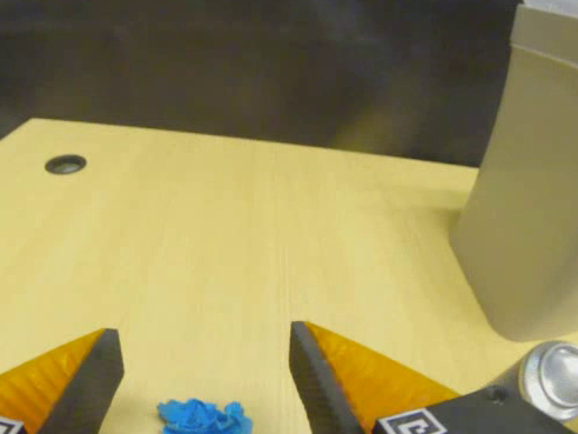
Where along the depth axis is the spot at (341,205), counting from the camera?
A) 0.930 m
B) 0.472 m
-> B)
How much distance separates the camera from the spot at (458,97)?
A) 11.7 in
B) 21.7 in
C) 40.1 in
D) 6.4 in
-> B)
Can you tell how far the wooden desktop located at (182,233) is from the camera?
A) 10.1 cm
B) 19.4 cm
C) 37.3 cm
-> C)
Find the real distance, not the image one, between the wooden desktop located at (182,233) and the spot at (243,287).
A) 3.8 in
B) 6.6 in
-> A)
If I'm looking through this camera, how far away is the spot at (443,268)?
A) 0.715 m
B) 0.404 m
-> B)
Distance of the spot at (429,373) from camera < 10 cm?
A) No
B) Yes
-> A)
